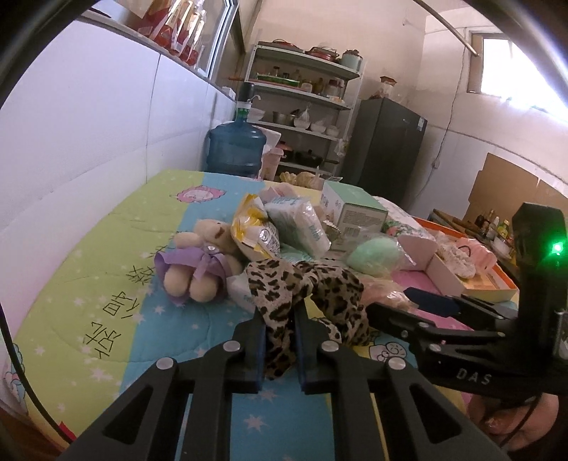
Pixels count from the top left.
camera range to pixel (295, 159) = 2.0 meters
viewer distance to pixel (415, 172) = 1.9 meters
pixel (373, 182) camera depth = 1.9 meters
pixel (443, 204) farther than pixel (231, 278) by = 1.4 meters
